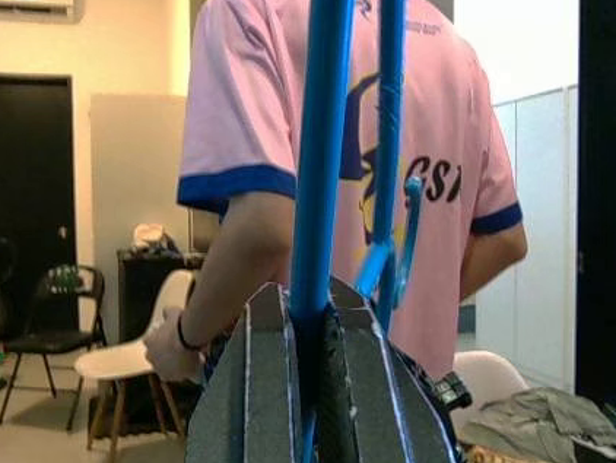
I'd like the distance from the camera to the surface at <280, 92>. (Unit: inches) A rough figure will do.
30 inches.

how far apart the surface at <175, 323> and the surface at <280, 92>
(Unit: inches) A rough figure will do.
13 inches.

I want to know how far the surface at <175, 323> is from the camera. (Unit: inches) A rough figure will do.
30 inches.

Say which is more distant from the camera: the surface at <489, 238> or the surface at <340, 431>.
The surface at <489, 238>.

How much is the distance from the surface at <200, 111> to the surface at <317, 327> in inches? A rough figure will do.
27 inches.

Which is closer to where the photo was taken from, the surface at <317, 327> or the surface at <200, 111>?
The surface at <317, 327>.

